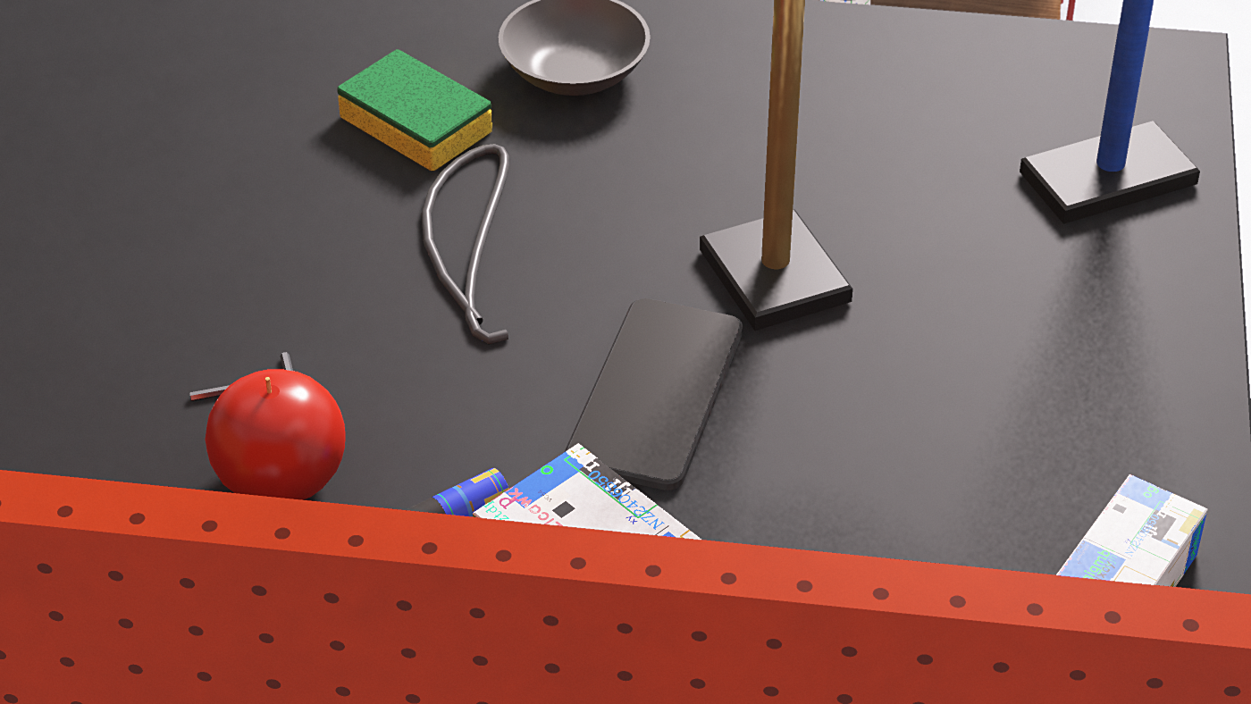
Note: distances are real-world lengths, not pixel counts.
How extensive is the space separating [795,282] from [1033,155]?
20.0 cm

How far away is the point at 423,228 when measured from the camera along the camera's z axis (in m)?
1.593

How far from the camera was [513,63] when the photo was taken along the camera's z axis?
1.676 m

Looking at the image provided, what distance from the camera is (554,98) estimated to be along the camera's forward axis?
1.698 metres

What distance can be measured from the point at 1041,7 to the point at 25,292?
75.30 inches

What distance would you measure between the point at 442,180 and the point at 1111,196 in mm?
426

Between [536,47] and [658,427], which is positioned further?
[536,47]

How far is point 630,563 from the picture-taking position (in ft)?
2.374

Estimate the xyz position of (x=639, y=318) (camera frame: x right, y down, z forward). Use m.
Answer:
(0.008, -0.020, 1.529)

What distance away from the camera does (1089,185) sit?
5.276ft

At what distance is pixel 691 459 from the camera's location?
1448 millimetres

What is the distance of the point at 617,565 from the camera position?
28.46 inches

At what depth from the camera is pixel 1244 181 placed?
117.12 inches

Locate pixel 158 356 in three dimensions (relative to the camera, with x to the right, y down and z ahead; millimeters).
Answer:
(-280, 2, 1517)

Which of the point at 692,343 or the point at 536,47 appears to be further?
the point at 536,47

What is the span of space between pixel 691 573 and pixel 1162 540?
0.691 meters

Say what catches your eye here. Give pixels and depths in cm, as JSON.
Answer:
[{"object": "bowl", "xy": [574, 44], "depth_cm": 173.5}]

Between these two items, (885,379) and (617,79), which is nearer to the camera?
(885,379)
